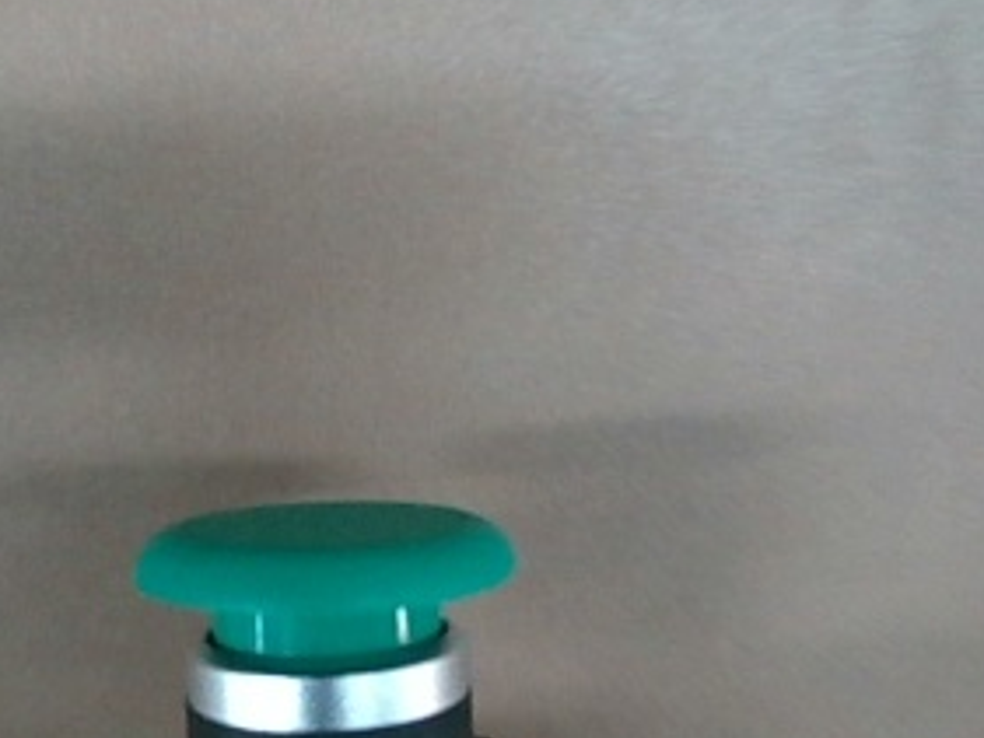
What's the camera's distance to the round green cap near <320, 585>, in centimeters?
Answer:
12.4 cm, roughly.
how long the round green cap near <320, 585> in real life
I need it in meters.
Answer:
I'd put the round green cap near <320, 585> at 0.034 m.
